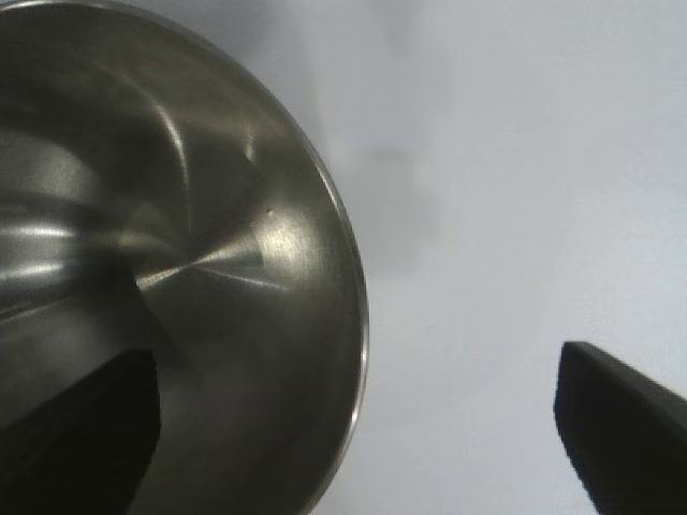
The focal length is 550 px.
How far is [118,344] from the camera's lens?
260 millimetres

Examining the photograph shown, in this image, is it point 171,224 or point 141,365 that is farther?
point 171,224

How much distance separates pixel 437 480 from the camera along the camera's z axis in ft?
0.909

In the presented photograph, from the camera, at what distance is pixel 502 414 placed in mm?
271

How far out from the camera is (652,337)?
259mm

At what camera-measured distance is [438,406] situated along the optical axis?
10.85 inches

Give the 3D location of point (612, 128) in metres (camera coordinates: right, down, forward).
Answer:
(0.124, -0.055, 0.259)

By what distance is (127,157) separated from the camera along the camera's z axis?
25.1 centimetres

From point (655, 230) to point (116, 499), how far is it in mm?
248

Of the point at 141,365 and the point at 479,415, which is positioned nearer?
the point at 141,365

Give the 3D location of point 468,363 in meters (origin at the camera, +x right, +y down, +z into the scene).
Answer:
(0.060, 0.058, 0.272)

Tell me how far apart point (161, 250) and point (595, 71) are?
0.727 feet

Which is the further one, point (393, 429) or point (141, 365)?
point (393, 429)

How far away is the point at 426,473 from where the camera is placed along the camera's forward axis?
0.278 metres

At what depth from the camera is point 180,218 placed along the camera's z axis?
0.263 m

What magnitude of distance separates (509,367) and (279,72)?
0.613 feet

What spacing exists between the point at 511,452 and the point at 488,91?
0.176 metres

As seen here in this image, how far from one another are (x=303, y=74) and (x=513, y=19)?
105 millimetres

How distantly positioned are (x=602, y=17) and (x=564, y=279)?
123 mm

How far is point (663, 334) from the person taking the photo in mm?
259

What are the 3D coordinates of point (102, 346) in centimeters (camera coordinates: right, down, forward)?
(-11.4, 4.7, 25.7)
